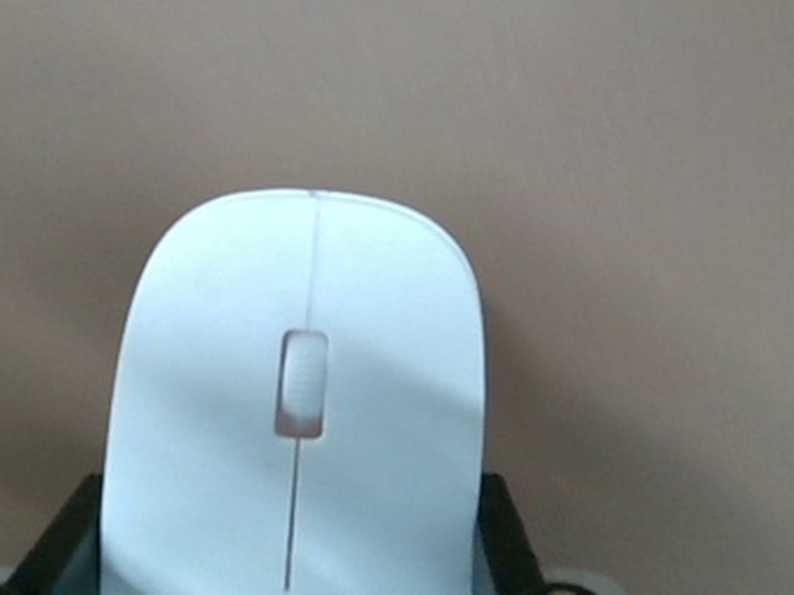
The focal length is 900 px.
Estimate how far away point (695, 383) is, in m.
0.221
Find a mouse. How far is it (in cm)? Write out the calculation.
Pixel: (297, 447)
Edges: (107, 455), (479, 462)
Apparent size = sqrt((479 - 107)^2 + (462 - 455)^2) = 372 px
True size ≈ 5.7 cm
Depth = focal length * true size / apparent size = 900 * 5.7 / 372 = 13.8 cm
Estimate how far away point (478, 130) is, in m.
0.219
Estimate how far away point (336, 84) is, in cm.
21.9
